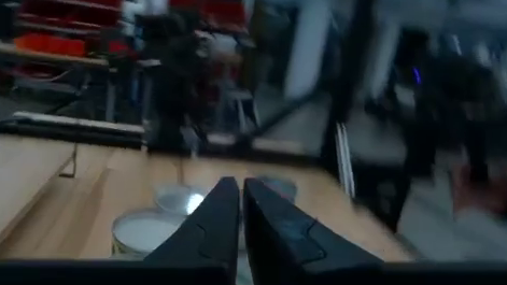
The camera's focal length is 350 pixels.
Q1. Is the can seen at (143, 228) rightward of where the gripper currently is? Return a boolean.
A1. False

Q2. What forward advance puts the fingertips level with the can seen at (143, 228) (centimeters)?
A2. Counting only the direction the gripper points, the can seen at (143, 228) is ahead of the jaw tips by 15.5 cm.

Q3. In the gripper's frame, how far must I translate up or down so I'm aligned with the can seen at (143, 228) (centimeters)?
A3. The up/down offset of the can seen at (143, 228) from the tool axis, in gripper coordinates, is 11.9 cm down.

